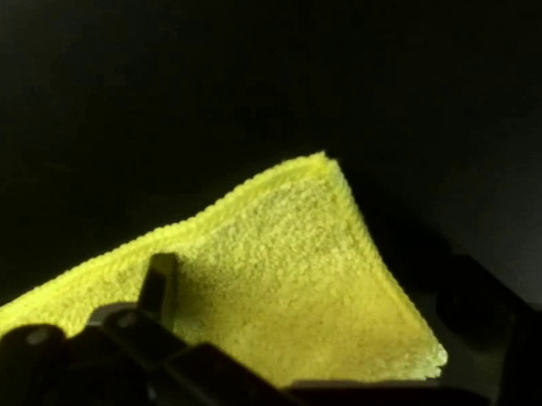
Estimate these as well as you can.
Distance from camera to the point at (380, 188): does it exceed 72 mm?
yes
Distance from camera to the point at (528, 163): does it exceed 220 mm?
no
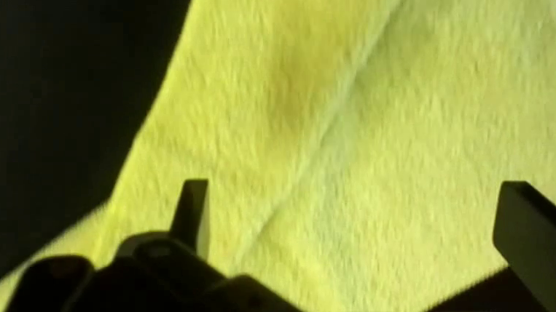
Distance from camera to the point at (500, 217): does it exceed 86 mm?
yes
Distance from camera to the point at (423, 56): does it exceed 170 mm?
yes
